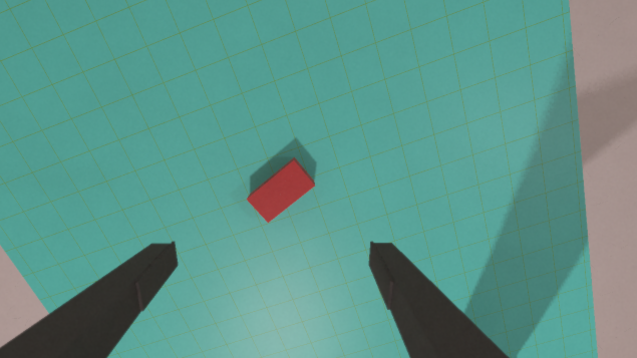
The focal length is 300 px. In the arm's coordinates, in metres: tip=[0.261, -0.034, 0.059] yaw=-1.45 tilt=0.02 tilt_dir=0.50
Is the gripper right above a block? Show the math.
Block: at (281, 190)
Spot straight below the gripper: (288, 177)
Gap right in the image ≈ -0.006 m
Gap up in the image ≈ -0.010 m
Image right, in the arm's axes = (cos(yaw), sin(yaw)) = (cos(-1.45), sin(-1.45)) = (0.121, -0.993)
Image up, in the arm's axes = (-sin(yaw), cos(yaw)) = (0.993, 0.121)
Move = gap right * image right + gap up * image up = -0.006 * (0.121, -0.993) + (-0.010) * (0.993, 0.121) = (-0.011, 0.005) m
Goal = tip + move = (0.261, -0.034) + (-0.011, 0.005) = (0.250, -0.029) m
Length of the move = sqrt((-0.011)^2 + 0.005^2) = 0.012 m
Lined up (within 0.02 m)? 0.012 < 0.02, so yes
